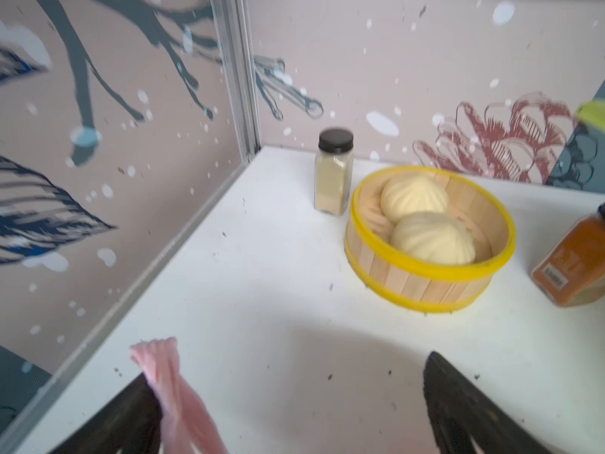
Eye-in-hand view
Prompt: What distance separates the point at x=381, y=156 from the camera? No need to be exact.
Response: 50cm

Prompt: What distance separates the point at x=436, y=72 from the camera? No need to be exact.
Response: 41cm

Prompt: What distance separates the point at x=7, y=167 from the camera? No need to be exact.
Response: 21cm

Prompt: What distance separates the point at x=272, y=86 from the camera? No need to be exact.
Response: 49cm

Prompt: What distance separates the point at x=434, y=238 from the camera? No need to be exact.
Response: 24cm

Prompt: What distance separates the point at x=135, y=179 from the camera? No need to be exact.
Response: 32cm

